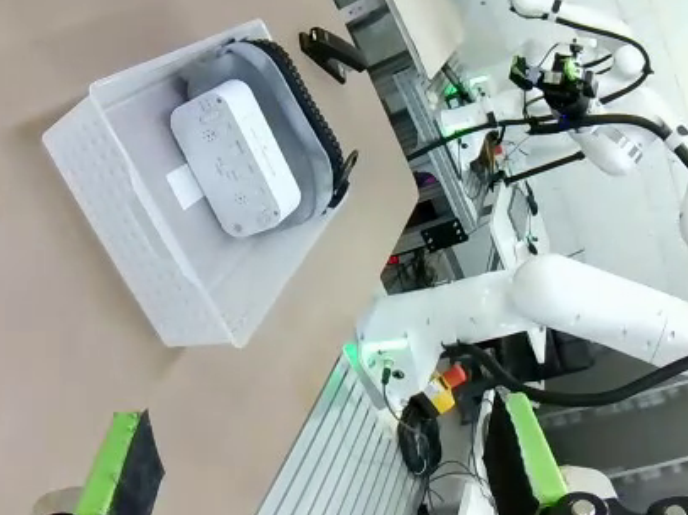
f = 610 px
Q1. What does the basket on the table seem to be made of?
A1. Plastic

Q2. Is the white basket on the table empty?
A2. No

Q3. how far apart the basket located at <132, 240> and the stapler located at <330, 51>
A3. Roughly 556 mm in a straight line.

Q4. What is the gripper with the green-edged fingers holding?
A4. Nothing

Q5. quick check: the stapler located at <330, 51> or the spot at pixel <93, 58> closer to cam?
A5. Closer: the spot at pixel <93, 58>

